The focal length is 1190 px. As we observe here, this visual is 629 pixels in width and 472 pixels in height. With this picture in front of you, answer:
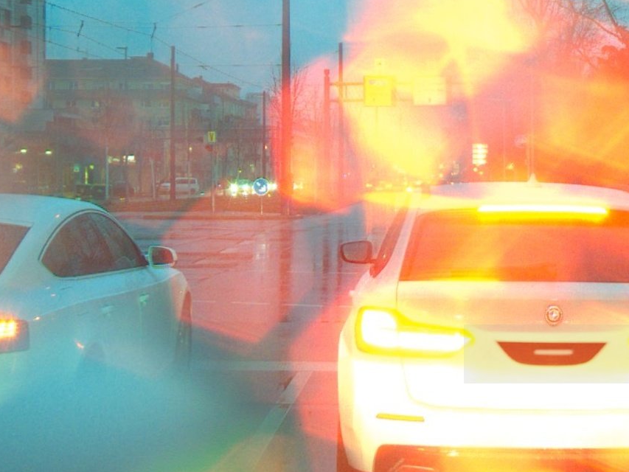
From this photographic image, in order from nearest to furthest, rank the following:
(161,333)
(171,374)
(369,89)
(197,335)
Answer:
(161,333), (171,374), (197,335), (369,89)

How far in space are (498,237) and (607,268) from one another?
463mm

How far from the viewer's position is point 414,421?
15.1 ft

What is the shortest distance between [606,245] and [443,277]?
684mm

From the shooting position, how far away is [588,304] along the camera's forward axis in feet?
15.7

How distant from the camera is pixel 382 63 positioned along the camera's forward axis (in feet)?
227

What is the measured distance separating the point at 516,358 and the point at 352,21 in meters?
64.9

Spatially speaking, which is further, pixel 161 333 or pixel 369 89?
pixel 369 89

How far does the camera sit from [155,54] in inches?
1919

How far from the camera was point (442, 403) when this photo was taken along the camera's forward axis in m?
4.80

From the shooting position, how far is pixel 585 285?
482 centimetres

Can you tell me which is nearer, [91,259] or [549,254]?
[549,254]

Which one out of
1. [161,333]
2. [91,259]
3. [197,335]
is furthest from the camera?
[197,335]

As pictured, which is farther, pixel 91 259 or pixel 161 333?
pixel 161 333

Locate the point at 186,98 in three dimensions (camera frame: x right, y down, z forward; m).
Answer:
(-5.12, -5.31, 49.08)

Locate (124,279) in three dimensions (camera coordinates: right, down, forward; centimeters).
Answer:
(-109, 24, 713)

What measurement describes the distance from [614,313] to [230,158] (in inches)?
1773

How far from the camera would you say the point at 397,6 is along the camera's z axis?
2687 inches

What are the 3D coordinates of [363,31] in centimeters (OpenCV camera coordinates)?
(280, -1127, 6864)

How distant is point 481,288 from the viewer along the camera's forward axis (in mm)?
4863

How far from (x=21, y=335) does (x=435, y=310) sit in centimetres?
183

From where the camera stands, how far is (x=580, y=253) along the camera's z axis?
4.82m

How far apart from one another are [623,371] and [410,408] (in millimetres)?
878
